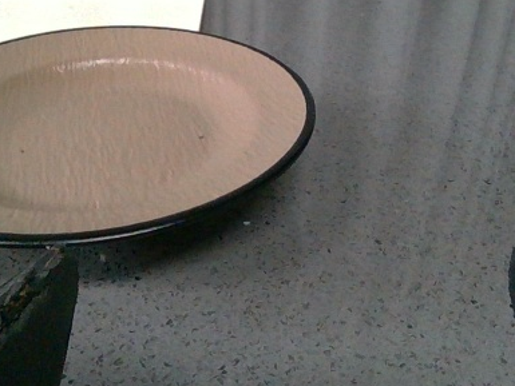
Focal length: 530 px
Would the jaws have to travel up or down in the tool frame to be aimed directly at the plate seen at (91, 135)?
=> Down
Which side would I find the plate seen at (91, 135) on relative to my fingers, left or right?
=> left
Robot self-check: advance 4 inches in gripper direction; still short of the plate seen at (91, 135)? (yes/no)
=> Yes
